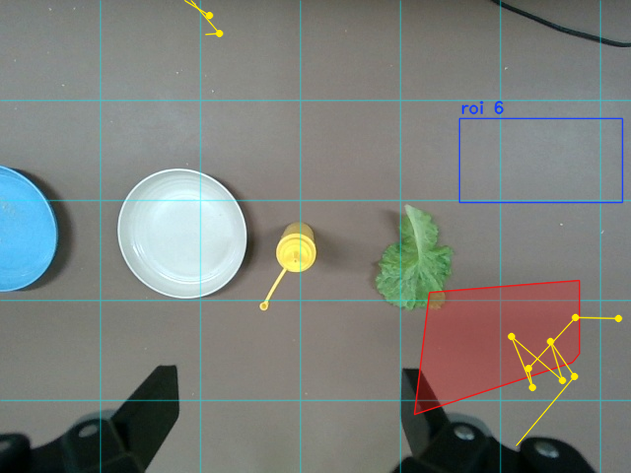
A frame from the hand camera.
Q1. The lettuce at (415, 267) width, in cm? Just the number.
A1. 10.6

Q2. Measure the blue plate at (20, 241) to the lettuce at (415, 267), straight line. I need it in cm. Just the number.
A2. 62.1

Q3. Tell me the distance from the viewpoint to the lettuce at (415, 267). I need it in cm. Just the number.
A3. 57.7

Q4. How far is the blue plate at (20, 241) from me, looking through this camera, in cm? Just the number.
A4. 59.9

